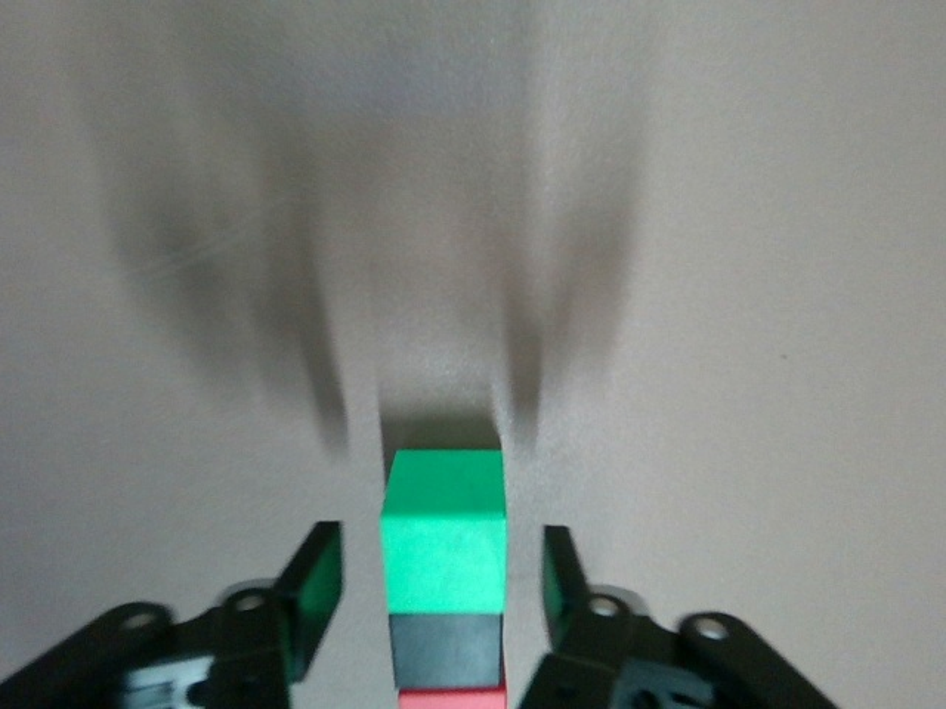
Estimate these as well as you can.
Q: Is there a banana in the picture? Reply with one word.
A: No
Q: Distance between end-effector fingertips and the green cube near [442, 529]?
A: Right now, the green cube near [442, 529] is 0.028m from the gripper tips.
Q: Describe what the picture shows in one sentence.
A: Two black gripper fingers are open on either side of a green, a dark grey and a red block, above a plain pale surface with soft shadows.
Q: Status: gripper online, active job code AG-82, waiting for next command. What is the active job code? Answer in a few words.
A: AG-82
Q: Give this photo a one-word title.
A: Blocks
